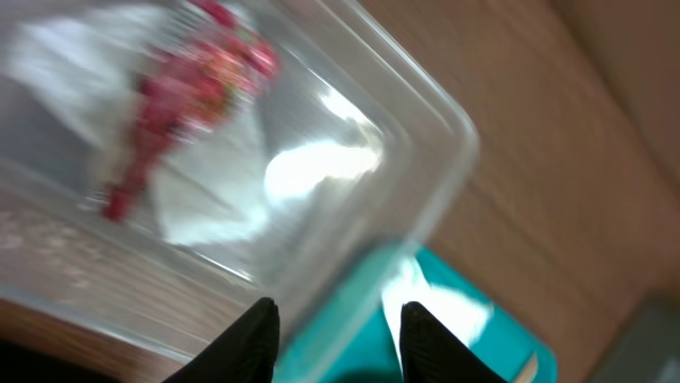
relative position of the teal tray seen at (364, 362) wrt fingertips in gripper coords
I need it in cm. A rough figure will do. Just the number. Positive means right and up and forward. -> (2, -22, 15)
What's the approach distance from the fingertips to the white napkin seen at (77, 54)? I need it in cm. A rough figure will do. Just the number. -> 12
You're trying to reach the white napkin seen at (77, 54). Move left or right? -> left
